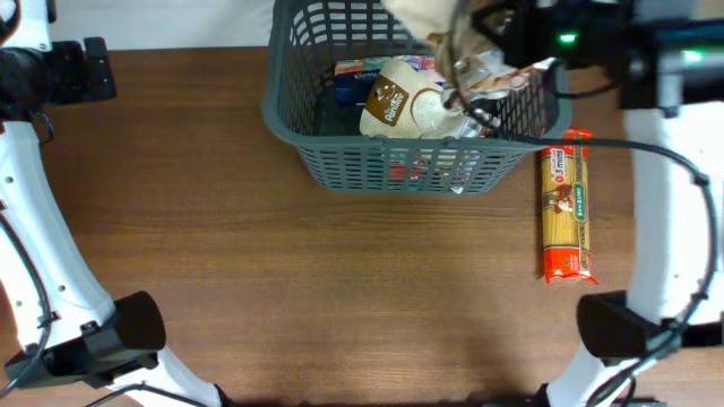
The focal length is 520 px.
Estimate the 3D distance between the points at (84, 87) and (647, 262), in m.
0.587
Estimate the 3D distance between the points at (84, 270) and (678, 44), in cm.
51.3
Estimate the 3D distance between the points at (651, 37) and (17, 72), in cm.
50.8
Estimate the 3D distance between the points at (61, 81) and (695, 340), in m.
0.685
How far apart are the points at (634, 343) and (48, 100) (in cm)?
60.8
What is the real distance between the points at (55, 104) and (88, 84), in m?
0.042
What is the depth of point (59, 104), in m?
0.565
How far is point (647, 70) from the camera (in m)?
0.389
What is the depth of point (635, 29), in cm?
39.9
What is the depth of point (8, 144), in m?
0.396
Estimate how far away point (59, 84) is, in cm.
54.7
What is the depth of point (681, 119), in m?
0.393
